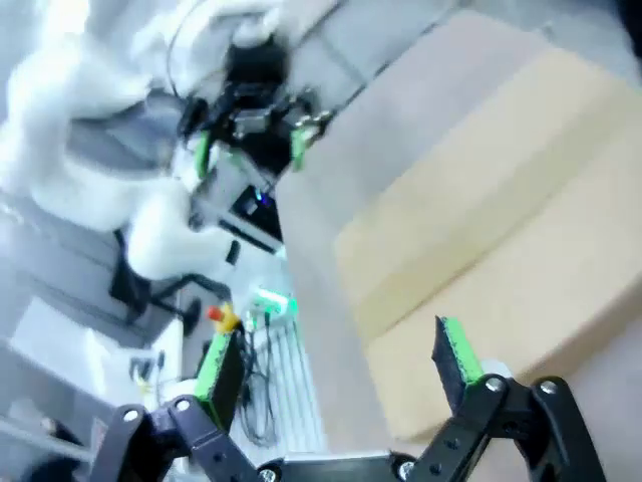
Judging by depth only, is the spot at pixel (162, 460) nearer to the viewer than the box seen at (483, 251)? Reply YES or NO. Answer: YES
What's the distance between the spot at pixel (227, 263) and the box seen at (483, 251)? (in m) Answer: Around 0.610 m
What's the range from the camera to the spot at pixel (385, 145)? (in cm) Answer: Around 61.8 cm
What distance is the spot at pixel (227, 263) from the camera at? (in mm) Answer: Around 784 mm
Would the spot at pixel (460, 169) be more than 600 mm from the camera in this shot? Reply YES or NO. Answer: NO
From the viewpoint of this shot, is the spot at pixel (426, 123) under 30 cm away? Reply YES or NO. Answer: NO
